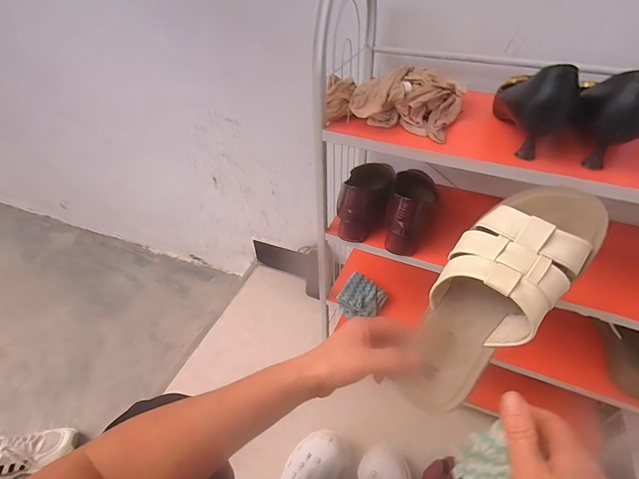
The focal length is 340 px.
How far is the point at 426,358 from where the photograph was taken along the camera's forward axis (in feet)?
1.062

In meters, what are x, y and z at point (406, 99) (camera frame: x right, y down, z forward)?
(0.118, -0.190, 0.459)

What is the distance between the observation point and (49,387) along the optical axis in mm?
1020

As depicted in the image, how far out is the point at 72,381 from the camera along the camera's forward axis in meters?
1.056

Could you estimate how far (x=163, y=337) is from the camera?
3.718ft

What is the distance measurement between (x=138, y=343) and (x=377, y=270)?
847 millimetres

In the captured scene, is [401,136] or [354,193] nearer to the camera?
[401,136]

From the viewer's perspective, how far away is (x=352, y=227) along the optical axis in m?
0.555

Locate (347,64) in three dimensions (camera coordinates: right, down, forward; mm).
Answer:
(43, -267, 515)

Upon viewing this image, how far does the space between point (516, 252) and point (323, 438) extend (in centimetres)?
60.2

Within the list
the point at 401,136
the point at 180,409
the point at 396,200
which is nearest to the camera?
the point at 180,409

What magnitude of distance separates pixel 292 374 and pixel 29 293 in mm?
1418

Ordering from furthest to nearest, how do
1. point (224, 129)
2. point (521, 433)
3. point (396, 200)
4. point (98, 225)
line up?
point (98, 225) → point (224, 129) → point (396, 200) → point (521, 433)

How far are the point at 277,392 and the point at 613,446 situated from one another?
746 millimetres

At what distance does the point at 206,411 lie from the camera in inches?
12.14

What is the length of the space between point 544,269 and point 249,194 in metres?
0.823

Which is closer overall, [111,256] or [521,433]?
[521,433]

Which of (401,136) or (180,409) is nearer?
(180,409)

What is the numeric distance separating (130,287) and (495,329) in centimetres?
139.7

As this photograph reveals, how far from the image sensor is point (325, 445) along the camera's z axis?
0.694 meters

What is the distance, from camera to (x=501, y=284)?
0.891ft

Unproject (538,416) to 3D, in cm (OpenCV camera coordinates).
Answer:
(18.9, 15.2, 29.1)

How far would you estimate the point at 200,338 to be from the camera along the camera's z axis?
0.972 m
